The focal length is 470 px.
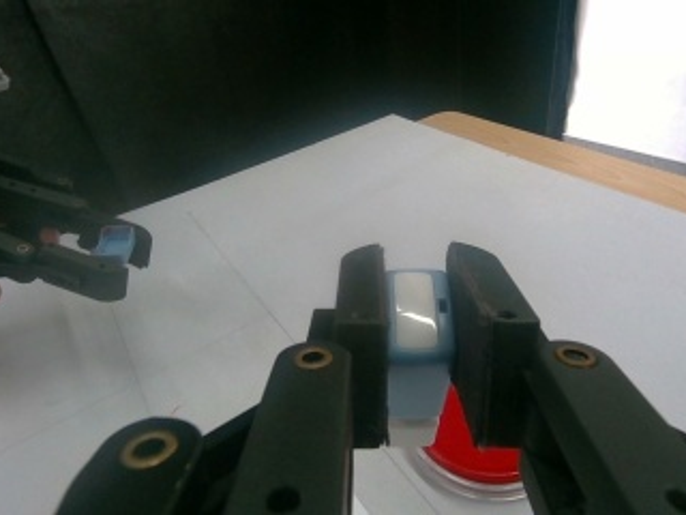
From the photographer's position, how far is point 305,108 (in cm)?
133.8

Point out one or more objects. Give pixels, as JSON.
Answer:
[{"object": "dish", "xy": [461, 445]}]

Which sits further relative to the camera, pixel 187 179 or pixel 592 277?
pixel 187 179

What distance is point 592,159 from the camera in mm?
477

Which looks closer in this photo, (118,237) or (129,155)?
(118,237)

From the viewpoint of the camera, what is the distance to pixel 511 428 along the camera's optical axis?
2.82 inches

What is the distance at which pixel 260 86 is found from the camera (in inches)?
49.10

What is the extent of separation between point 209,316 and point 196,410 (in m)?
0.083

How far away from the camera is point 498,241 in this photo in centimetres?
35.4

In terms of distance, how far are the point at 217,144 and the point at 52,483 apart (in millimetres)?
1097

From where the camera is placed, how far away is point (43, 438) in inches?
10.82

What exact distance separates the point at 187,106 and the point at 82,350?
0.970 m

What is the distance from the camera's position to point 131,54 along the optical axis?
1071 millimetres

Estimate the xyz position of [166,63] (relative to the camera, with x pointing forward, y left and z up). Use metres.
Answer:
(1.110, 0.409, 0.452)

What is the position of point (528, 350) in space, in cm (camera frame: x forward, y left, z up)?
(6.8, -2.8, -1.4)

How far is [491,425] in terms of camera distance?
7.2cm

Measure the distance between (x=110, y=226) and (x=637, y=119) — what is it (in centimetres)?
167.5
